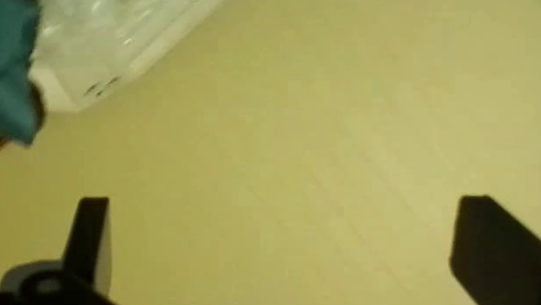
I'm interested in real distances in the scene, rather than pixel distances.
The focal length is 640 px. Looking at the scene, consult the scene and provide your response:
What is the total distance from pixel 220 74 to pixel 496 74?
2.409 feet

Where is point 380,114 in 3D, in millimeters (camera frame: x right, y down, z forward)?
(290, -102, 1792)

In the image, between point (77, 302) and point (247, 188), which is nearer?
point (77, 302)

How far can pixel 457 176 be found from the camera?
1.803 m

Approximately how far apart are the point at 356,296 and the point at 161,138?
0.665 m

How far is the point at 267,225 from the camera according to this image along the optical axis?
1.749 m

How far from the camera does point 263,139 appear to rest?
5.786 feet

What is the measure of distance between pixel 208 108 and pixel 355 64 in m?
0.415

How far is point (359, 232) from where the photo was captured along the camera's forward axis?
1.770m

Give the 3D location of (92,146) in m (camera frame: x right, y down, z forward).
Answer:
(-0.489, -0.016, 1.716)

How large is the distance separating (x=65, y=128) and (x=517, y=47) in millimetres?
1243

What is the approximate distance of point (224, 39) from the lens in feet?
5.817

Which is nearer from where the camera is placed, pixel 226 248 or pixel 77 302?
pixel 77 302

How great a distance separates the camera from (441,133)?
5.921 ft

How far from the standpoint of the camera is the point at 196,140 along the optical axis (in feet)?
5.731

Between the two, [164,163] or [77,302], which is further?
[164,163]

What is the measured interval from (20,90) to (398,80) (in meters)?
1.608

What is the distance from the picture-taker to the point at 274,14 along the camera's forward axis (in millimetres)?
1788

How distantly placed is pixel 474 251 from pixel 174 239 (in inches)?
63.22

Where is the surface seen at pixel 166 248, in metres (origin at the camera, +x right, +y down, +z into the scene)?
(-0.283, 0.261, 1.721)

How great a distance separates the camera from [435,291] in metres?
1.775
